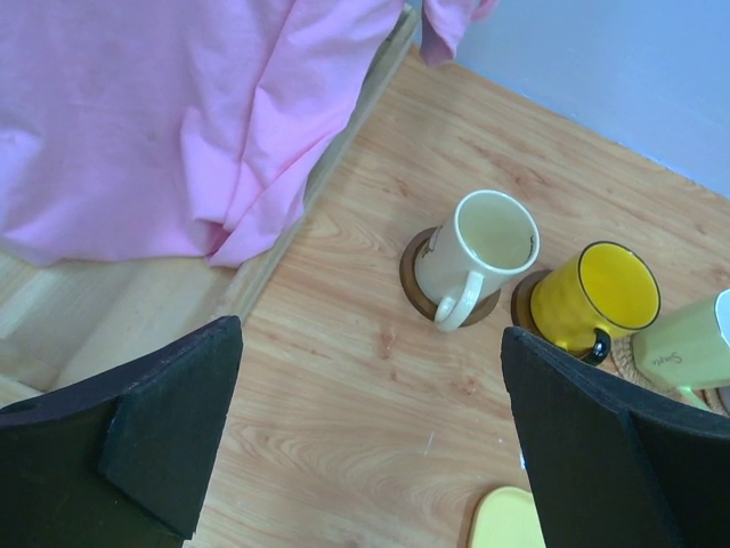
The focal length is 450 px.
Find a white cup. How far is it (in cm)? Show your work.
Location: (485, 246)
Edge pixels: (424, 293), (525, 208)
Span in the image = √((525 − 424)² + (293 − 208)²) = 132 px
Real span ≈ 12.1 cm
Depth = focal length × real span ÷ span in the image = 450 × 12.1 ÷ 132 = 41.2 cm
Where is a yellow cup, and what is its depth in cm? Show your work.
Location: (572, 307)
Edge pixels: (566, 262), (621, 336)
Span in the image = √((621 − 566)² + (336 − 262)²) = 92 px
Real span ≈ 8.0 cm
Depth = focal length × real span ÷ span in the image = 450 × 8.0 ÷ 92 = 39.1 cm
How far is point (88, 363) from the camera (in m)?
0.339
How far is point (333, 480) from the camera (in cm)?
35.9
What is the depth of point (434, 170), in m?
0.521
